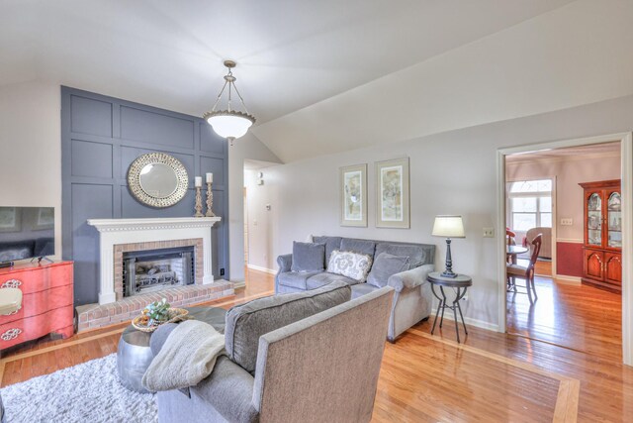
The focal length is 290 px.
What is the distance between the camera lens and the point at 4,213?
9.32 ft

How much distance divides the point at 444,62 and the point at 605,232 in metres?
4.49

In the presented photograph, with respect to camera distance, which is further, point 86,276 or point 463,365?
point 86,276

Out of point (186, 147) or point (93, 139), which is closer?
point (93, 139)

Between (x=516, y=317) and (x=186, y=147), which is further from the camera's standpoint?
(x=186, y=147)

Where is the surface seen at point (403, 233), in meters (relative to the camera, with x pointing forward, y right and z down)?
(4.14, 1.22, 0.31)

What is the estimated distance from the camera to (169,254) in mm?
4504

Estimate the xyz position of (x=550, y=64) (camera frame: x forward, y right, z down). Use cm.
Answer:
(257, 205, -128)

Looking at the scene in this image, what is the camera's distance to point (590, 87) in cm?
261

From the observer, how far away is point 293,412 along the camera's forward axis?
1.18 m

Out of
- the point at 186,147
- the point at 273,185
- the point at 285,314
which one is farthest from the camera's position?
the point at 273,185

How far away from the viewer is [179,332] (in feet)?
4.95

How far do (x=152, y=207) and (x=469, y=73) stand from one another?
4356 mm

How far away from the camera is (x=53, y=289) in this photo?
3.08m

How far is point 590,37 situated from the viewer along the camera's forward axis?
2283 millimetres

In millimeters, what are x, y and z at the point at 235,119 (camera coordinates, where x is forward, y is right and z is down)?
(2713, -745, -850)

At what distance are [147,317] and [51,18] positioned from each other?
2.50m

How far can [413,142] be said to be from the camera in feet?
13.1

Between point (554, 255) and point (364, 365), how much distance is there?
20.0 ft

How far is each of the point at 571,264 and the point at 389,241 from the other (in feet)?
13.0

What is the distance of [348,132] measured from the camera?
14.7 ft

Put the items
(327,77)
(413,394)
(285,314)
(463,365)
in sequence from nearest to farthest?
(285,314)
(413,394)
(463,365)
(327,77)

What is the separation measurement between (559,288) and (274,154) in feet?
18.4
